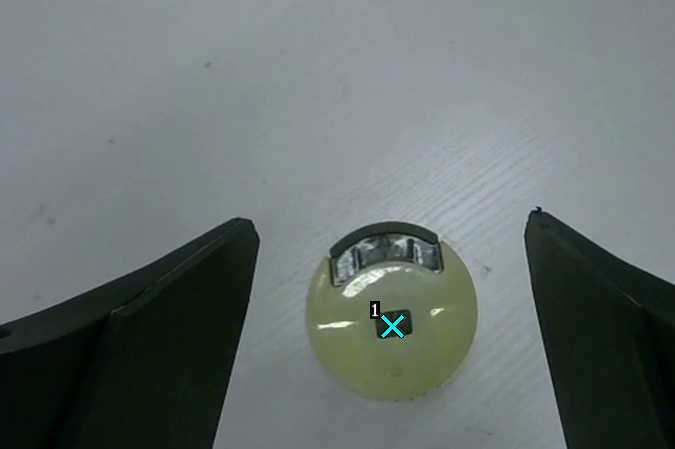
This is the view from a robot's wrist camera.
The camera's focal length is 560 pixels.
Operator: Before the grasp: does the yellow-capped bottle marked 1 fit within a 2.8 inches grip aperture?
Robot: Yes
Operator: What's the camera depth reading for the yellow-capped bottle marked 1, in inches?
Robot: 5.8
